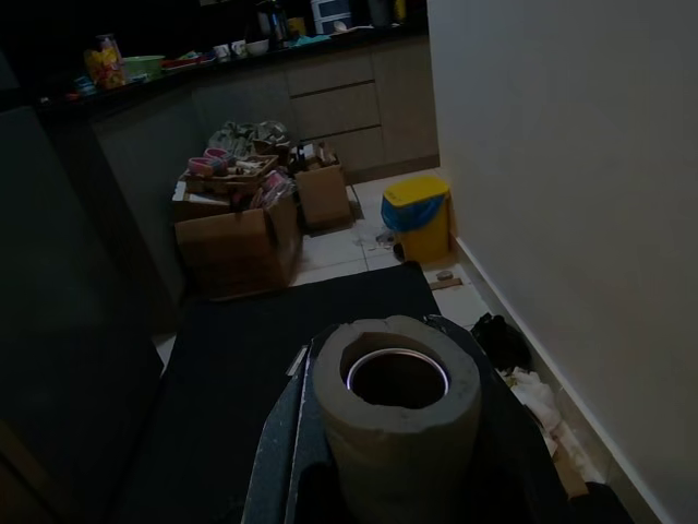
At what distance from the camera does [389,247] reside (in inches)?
71.88

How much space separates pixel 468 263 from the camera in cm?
151.6

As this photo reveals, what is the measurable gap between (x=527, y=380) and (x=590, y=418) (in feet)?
0.539

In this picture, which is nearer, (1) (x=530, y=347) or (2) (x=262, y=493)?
(2) (x=262, y=493)

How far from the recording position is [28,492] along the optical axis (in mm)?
876

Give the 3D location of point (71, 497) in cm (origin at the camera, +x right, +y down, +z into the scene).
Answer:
(-57.4, 49.1, 90.4)

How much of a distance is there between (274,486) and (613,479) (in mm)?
976

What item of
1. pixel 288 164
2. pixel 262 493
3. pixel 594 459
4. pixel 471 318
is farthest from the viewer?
pixel 288 164

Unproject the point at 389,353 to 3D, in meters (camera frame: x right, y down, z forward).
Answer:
(0.006, 0.016, 0.075)

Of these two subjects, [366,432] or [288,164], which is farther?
[288,164]

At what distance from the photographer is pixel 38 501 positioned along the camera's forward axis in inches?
34.97

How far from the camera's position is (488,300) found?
4.484 feet

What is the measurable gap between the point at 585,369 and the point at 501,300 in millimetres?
400

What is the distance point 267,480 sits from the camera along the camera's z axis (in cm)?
6.3

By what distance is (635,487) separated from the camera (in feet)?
2.461

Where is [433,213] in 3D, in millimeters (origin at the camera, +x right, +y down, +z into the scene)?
(294, -156, 1604)

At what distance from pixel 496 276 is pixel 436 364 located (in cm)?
127.1

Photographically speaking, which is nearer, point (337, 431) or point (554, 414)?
point (337, 431)

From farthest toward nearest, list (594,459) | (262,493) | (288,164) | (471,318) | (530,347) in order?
(288,164)
(471,318)
(530,347)
(594,459)
(262,493)

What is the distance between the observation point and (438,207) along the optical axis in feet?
5.261

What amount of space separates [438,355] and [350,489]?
0.025 metres

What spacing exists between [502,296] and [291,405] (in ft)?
4.174

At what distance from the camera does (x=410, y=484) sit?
6.4 centimetres
